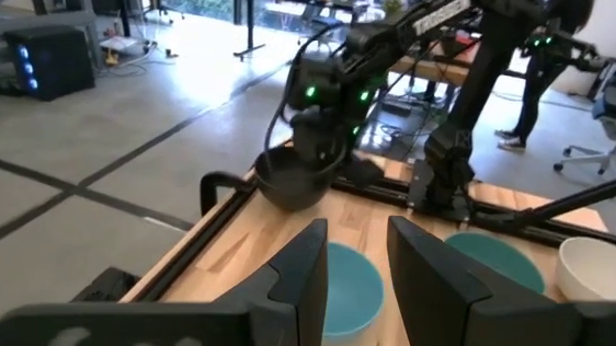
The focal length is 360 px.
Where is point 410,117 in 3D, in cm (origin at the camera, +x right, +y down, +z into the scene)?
(83.7, -45.1, 285.4)

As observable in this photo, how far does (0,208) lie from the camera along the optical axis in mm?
1898

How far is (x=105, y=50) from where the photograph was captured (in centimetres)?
398.6

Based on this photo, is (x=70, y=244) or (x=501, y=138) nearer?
(x=70, y=244)

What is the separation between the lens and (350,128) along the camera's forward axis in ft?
1.763

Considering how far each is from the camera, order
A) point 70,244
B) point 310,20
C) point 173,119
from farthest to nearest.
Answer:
1. point 310,20
2. point 173,119
3. point 70,244

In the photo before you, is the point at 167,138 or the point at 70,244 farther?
the point at 167,138

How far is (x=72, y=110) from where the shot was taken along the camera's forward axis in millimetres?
2952

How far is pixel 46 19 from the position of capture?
10.505ft

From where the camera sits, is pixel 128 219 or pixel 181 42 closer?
pixel 128 219

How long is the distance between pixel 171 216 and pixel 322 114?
64.21 inches

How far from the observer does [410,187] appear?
75.2cm

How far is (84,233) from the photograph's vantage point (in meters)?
1.785

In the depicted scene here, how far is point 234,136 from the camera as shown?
2.786 m

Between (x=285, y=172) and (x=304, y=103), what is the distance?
24.1 centimetres

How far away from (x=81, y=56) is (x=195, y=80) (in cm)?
100.2

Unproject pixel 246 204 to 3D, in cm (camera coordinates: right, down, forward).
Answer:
(-12.0, 6.1, 70.1)

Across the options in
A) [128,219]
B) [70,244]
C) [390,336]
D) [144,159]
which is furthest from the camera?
[144,159]

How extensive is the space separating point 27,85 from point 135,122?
1.034 meters

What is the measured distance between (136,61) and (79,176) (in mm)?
2374

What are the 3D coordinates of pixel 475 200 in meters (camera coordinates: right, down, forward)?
(0.360, 0.060, 0.746)

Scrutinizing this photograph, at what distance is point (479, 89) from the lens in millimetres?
581

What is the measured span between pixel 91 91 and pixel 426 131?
298.7 cm
